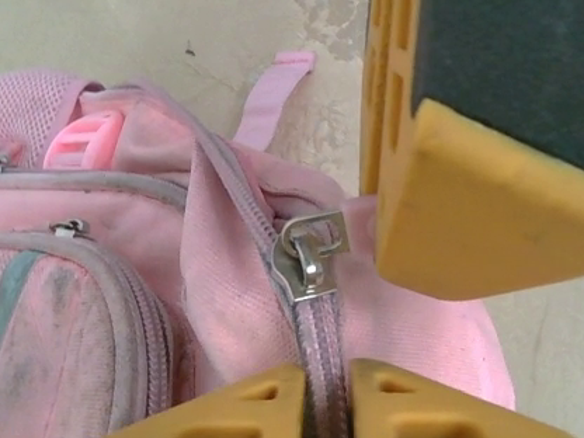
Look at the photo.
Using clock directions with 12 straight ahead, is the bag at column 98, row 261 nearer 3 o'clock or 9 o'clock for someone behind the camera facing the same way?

9 o'clock

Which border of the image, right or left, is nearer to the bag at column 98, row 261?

left

